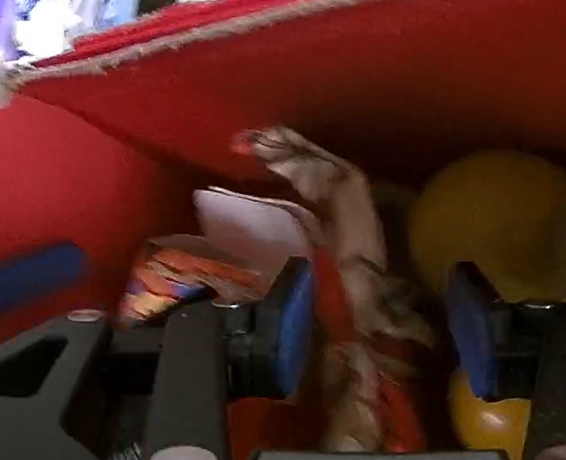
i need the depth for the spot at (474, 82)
About 0.169 m.
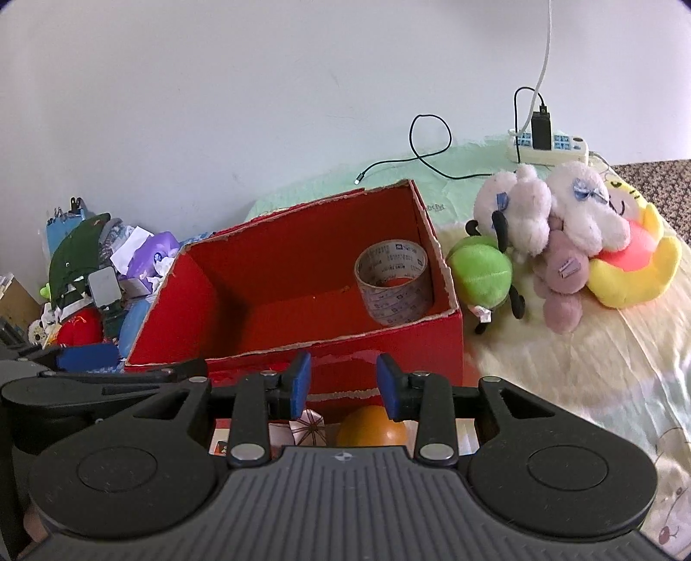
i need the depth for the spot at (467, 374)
About 0.284 m.
